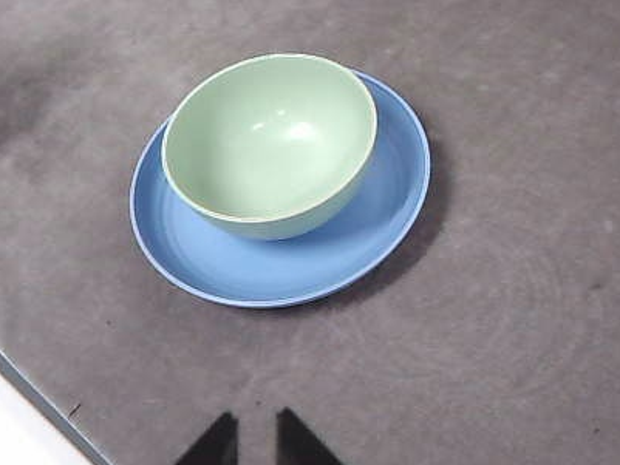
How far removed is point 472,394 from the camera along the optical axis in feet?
1.25

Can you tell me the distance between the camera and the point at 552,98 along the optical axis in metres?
0.49

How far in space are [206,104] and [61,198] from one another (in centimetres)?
13.6

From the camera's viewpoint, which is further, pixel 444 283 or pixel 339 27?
pixel 339 27

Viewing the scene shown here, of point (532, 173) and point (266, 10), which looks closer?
point (532, 173)

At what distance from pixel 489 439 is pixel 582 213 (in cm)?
15.3

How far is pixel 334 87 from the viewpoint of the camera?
1.497 feet

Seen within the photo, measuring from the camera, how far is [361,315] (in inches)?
16.41

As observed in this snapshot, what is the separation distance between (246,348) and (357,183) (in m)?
0.12

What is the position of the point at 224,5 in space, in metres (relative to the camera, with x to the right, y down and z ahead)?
(-0.072, -0.191, 0.596)

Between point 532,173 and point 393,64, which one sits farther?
point 393,64

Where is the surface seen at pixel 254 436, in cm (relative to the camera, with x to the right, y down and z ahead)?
(-3.1, 11.5, 38.6)

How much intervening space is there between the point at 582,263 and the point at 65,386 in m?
0.32

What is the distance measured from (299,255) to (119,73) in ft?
0.81

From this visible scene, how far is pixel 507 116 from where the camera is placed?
0.48 meters

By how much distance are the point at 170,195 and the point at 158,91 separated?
11.5cm

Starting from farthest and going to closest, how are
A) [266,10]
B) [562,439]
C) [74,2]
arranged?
[74,2]
[266,10]
[562,439]

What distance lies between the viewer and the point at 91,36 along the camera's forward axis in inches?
23.66

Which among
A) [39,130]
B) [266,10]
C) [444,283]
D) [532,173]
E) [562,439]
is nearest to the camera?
[562,439]

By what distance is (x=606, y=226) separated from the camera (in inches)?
16.88

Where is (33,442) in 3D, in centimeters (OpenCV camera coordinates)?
(-16.5, 12.6, 40.1)

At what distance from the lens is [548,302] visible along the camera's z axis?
407 mm

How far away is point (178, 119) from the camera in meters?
0.45
